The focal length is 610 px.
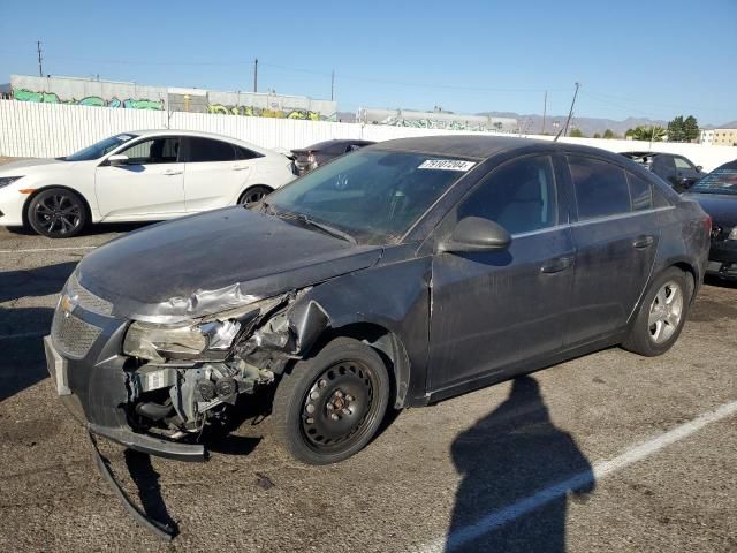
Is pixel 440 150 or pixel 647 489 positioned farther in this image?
pixel 440 150

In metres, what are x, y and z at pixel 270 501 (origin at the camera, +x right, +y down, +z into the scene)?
(-0.46, 1.06, 2.89)

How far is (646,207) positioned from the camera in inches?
182

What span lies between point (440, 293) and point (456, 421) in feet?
3.07

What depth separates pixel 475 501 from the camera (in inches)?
117

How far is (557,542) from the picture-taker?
107 inches

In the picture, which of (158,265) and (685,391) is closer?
(158,265)

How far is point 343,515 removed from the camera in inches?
111

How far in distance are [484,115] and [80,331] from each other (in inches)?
2203

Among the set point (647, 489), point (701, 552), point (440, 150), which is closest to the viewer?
point (701, 552)

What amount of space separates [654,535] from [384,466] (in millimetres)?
1314

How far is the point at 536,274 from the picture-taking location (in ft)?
12.2

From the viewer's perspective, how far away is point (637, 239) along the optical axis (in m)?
4.39

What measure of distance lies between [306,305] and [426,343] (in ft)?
2.54

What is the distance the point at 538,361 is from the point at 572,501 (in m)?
1.11

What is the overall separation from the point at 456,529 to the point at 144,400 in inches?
61.5

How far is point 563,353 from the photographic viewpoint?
412 cm

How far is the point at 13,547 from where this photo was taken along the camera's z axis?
2498 mm

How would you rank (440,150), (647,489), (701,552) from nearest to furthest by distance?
(701,552)
(647,489)
(440,150)

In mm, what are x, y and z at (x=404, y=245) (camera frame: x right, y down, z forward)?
(195, -164, 3301)

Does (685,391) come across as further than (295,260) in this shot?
Yes

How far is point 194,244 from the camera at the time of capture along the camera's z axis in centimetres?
341

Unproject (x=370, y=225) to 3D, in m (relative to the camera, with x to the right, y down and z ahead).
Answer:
(0.01, -0.29, 3.54)
